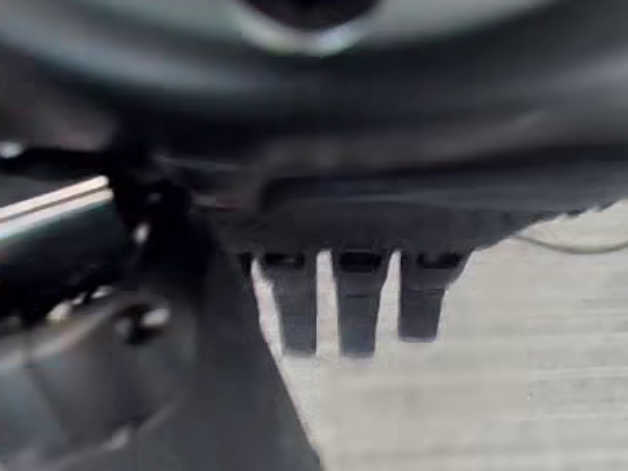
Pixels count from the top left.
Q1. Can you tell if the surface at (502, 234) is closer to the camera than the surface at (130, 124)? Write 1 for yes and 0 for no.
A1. 0

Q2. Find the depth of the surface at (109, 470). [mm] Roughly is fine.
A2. The surface at (109, 470) sits 59 millimeters from the camera.

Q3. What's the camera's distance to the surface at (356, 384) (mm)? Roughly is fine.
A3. From the viewpoint of this photo, the surface at (356, 384) is 579 millimeters away.

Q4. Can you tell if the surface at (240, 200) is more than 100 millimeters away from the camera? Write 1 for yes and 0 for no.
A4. 0

